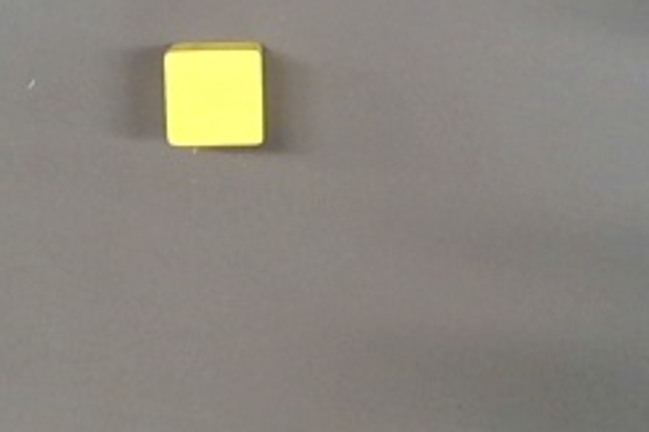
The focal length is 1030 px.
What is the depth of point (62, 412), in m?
0.613
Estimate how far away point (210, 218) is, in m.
0.588
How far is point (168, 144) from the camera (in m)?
0.580
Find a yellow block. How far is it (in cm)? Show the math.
Position in the image: (213, 78)
Opposite edges: (214, 43), (214, 147)
Span in pixels = 147 - 43 = 104 px
Actual span ≈ 5.3 cm
Distance from the camera = focal length * actual span / span in pixels = 1030 * 5.3 / 104 = 52.5 cm
